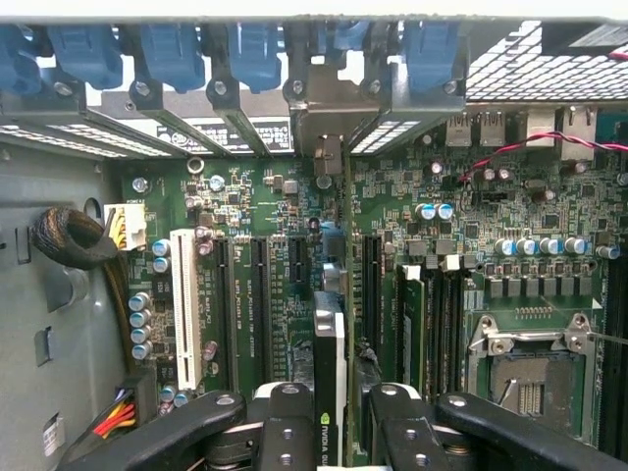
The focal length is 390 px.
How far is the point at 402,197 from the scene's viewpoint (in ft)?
0.702

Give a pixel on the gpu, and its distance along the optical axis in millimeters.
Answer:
(331, 393), 141 millimeters

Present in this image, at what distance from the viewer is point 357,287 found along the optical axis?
21.8cm

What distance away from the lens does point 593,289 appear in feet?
0.729

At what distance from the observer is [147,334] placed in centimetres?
21.2

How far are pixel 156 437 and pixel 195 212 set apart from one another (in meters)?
0.145

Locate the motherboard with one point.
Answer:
(286, 210)

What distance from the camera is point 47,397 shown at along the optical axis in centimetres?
15.8

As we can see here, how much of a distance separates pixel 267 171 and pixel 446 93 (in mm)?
124

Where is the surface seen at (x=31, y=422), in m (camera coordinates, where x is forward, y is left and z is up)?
(0.149, 0.110, -0.071)

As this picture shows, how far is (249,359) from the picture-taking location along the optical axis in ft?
0.723

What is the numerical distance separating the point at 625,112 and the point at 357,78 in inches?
7.18

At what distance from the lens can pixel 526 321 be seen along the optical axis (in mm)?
223

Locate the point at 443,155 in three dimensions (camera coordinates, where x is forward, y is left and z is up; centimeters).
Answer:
(21.0, -7.1, 4.6)

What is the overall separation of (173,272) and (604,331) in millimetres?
250

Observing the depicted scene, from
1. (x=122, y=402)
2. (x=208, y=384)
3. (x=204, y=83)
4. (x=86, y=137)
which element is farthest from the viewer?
(x=208, y=384)

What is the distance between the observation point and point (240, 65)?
0.296 feet

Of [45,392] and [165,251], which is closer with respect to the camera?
[45,392]

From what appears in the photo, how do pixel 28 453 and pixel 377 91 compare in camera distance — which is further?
pixel 28 453
